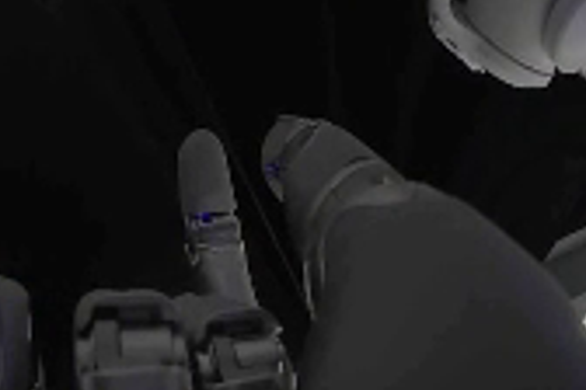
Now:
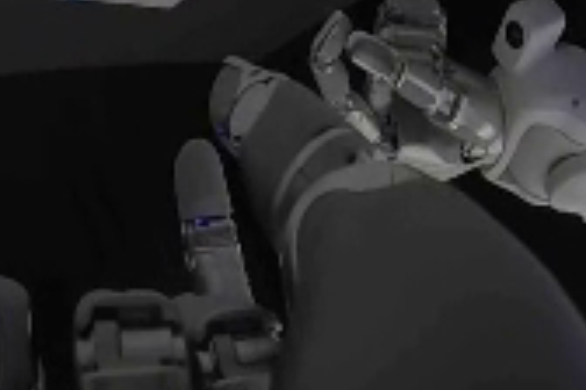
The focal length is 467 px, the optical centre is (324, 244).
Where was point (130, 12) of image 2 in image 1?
out of view
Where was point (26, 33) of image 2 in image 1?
out of view
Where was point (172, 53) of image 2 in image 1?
out of view
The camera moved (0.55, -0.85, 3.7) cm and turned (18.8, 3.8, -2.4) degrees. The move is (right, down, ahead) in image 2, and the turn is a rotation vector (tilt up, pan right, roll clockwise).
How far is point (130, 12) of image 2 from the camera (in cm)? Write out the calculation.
Match in image 1: out of view, so can't triangulate
Depth ~ 38.9 cm
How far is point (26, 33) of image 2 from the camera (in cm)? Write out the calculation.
Match in image 1: out of view, so can't triangulate
Depth ~ 30.4 cm
